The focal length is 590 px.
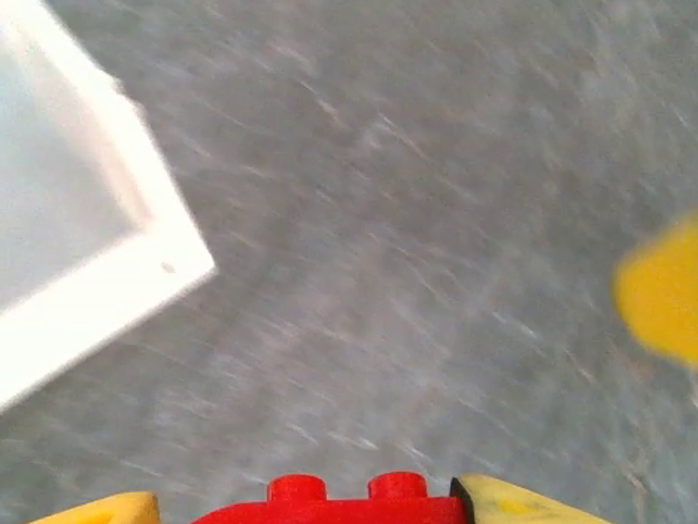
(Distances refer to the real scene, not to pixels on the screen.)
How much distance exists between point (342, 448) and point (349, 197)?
0.118 meters

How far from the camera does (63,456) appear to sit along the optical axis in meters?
0.215

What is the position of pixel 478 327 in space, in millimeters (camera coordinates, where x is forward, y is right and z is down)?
(265, 57, 29)

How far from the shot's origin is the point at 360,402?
0.793 feet

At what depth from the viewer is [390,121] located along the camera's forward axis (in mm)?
308

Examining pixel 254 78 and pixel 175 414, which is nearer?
pixel 175 414

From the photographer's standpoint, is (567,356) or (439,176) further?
(439,176)

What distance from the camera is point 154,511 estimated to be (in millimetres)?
81

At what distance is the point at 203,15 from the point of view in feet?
1.058

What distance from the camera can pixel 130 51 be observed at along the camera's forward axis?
30.5cm

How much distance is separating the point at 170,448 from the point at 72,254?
9.6 cm

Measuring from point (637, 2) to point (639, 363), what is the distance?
0.755 feet

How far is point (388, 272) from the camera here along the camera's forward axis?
0.885 ft

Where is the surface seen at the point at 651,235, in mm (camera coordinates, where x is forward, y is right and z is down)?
(300, 147, -13)

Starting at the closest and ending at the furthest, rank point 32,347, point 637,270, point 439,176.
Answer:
point 637,270 → point 32,347 → point 439,176

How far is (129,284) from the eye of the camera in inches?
8.26

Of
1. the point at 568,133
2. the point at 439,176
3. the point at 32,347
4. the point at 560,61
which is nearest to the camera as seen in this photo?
the point at 32,347

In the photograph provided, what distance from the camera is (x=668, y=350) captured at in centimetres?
12.4

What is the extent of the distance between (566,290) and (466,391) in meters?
0.071

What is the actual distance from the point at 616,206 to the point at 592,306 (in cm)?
5.9

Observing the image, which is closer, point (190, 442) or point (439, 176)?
point (190, 442)

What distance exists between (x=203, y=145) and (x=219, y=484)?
159mm

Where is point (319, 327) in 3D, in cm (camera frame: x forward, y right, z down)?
(25.4, -1.3, 2.9)
